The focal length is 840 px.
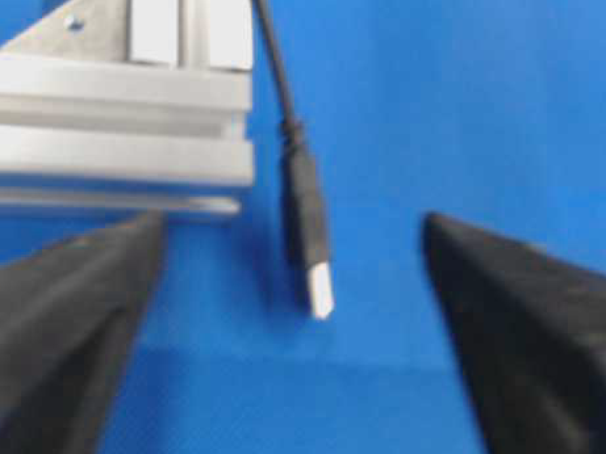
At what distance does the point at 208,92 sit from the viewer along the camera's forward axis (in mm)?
194

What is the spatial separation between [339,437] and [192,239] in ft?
0.20

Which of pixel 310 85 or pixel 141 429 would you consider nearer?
pixel 141 429

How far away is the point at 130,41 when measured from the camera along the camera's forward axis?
195 millimetres

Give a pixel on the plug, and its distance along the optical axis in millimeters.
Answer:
[308, 227], 197 millimeters

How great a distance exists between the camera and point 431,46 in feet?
0.83

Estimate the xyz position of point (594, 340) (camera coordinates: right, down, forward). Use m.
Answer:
(0.030, 0.012, 0.088)

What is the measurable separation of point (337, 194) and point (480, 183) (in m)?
0.04

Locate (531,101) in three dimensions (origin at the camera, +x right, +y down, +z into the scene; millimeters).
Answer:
(70, -38, 256)

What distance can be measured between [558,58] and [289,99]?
10.4cm

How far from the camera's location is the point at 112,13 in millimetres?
198

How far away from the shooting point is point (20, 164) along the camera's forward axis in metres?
0.18

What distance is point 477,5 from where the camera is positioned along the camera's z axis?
0.866ft

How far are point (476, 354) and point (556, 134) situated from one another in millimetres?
136

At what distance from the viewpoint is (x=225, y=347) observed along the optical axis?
20.4 centimetres

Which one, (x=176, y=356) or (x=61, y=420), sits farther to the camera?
(x=176, y=356)

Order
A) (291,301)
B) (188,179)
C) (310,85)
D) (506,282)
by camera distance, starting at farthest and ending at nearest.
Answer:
(310,85) > (291,301) > (188,179) > (506,282)

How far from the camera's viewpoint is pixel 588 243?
0.24 metres
